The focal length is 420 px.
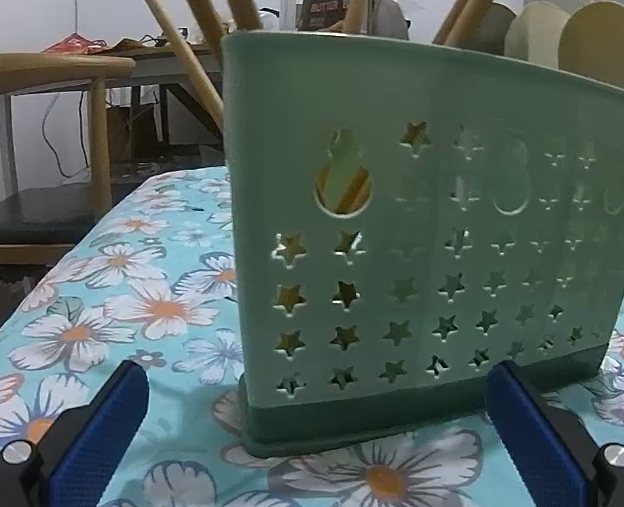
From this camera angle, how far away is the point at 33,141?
170.6 centimetres

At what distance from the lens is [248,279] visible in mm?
121

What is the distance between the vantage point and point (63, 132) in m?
1.897

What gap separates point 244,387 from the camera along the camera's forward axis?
170mm

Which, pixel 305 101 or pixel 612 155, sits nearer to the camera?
pixel 305 101

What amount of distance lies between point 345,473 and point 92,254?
0.814 ft

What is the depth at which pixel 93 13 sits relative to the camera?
6.241 feet

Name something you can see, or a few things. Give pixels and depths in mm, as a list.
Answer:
- green holder [441, 230]: 126 mm

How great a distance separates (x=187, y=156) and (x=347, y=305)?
1.718 metres

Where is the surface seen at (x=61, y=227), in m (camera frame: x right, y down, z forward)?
(-0.422, -0.043, 0.612)

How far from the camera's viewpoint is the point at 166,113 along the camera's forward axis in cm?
191.2

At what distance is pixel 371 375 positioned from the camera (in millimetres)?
140

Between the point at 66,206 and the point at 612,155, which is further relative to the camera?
the point at 66,206

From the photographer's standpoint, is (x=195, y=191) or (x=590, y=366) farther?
(x=195, y=191)

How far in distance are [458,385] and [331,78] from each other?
120mm

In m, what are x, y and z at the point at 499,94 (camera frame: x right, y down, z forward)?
(0.058, -0.049, 0.113)

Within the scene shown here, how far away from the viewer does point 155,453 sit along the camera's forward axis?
0.129 m

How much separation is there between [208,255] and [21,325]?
0.478 feet
